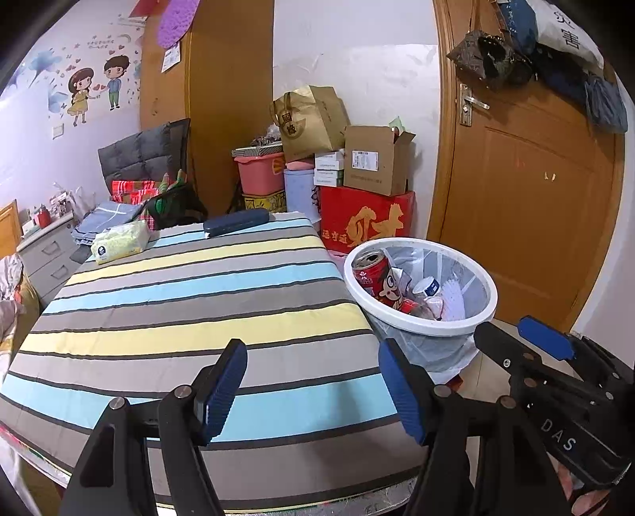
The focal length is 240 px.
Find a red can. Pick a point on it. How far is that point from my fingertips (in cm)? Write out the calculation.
Where the fingertips would meet: at (314, 342), depth ~ 13.1 cm
Red can: at (371, 267), depth ~ 29.6 cm
Ahead = object depth - fingertip depth = 29.6 - 13.1 = 16.5 cm
Right of the fingertips ~ 7.0 cm
Down from the fingertips ~ -4.8 cm
Straight-line distance = sqrt(ahead**2 + right**2 + down**2) = sqrt(16.5**2 + 7.0**2 + (-4.8)**2) = 18.6 cm
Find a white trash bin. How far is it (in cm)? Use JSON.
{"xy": [441, 346], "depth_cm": 26.1}
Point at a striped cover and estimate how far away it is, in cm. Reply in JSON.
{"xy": [312, 430], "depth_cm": 15.8}
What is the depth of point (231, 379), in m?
0.091
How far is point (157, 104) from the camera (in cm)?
87.0
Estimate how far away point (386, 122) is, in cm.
86.8
